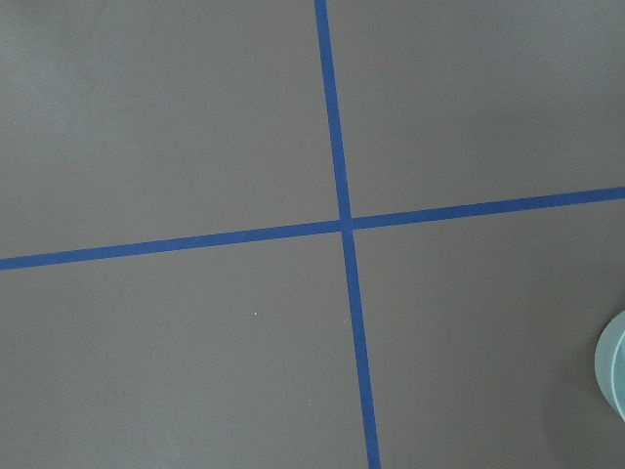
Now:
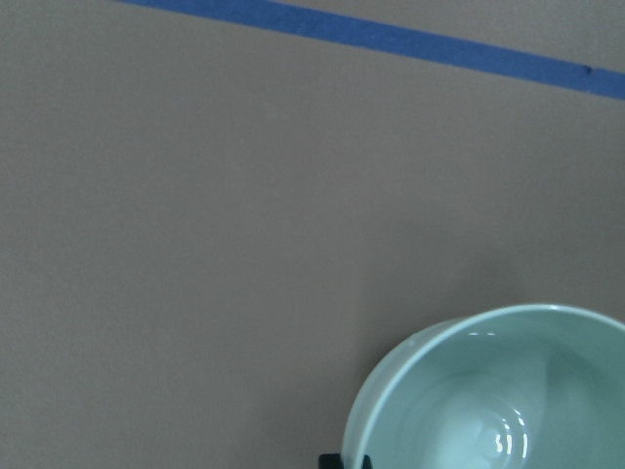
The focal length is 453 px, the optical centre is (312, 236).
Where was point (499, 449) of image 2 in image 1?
out of view
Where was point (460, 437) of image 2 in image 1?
out of view
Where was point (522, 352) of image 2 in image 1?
out of view
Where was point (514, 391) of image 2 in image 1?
out of view
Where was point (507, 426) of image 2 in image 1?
out of view
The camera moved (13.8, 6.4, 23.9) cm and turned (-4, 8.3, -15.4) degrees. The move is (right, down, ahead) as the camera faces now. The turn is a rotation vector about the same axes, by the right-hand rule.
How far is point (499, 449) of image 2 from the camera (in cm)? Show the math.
Same point in image 1: out of view, so can't triangulate
Estimated depth ~ 18.2 cm
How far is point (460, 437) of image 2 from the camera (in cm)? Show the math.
Same point in image 1: out of view, so can't triangulate
Estimated depth ~ 18.0 cm
